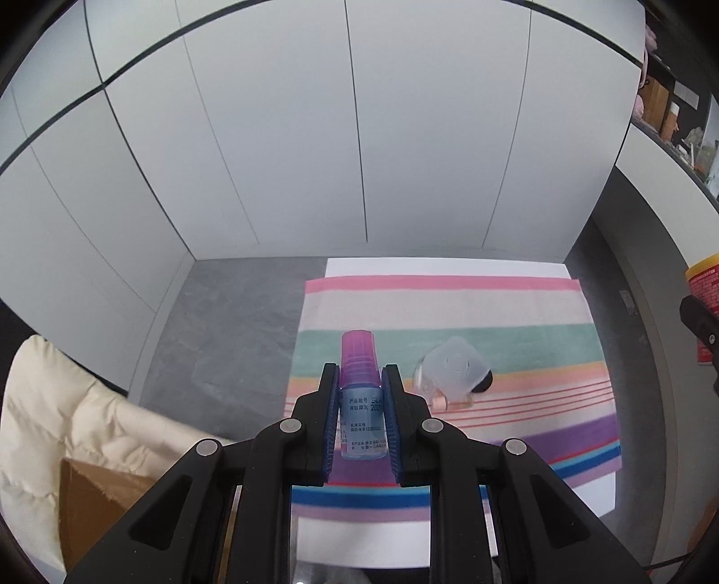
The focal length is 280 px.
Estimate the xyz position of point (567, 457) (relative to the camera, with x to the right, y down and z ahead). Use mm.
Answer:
(332, 241, 291)

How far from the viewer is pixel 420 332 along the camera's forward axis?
0.440 metres

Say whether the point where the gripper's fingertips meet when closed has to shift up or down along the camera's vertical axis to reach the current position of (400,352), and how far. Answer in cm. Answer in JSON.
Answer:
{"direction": "down", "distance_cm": 4.0}

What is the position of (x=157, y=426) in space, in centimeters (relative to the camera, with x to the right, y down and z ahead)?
(-29.7, 18.1, 29.9)

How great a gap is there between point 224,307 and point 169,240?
1.422ft

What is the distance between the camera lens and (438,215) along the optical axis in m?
0.900

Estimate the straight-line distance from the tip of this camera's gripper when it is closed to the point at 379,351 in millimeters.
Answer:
301

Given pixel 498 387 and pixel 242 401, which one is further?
pixel 242 401

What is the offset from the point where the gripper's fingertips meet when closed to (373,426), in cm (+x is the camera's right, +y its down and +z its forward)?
(0.6, 1.5, -2.6)

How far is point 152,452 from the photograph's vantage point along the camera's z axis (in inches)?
11.68

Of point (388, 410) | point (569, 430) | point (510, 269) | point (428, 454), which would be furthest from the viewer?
point (510, 269)

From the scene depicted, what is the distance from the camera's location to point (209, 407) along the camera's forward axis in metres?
0.824

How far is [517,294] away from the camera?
46.3 cm

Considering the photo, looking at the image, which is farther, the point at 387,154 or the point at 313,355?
the point at 387,154

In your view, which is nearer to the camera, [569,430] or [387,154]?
[569,430]

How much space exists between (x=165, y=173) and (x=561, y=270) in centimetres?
130.7

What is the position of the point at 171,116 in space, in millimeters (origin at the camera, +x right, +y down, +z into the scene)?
(-611, -618, 591)

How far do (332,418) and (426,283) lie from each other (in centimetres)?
43.3

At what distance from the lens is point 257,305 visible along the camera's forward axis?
1.041 metres

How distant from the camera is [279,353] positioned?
925mm

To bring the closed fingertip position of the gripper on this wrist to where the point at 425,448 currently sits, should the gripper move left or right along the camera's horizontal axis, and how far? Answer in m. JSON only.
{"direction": "right", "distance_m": 0.019}

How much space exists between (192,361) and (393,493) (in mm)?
928

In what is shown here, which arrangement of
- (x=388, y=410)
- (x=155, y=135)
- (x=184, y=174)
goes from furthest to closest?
(x=184, y=174) > (x=155, y=135) > (x=388, y=410)

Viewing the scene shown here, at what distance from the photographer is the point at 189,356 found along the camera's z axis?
0.935 m

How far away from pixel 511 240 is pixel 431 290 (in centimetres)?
69.4

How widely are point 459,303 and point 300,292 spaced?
71.8 cm

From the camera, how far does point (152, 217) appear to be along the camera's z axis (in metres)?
0.889
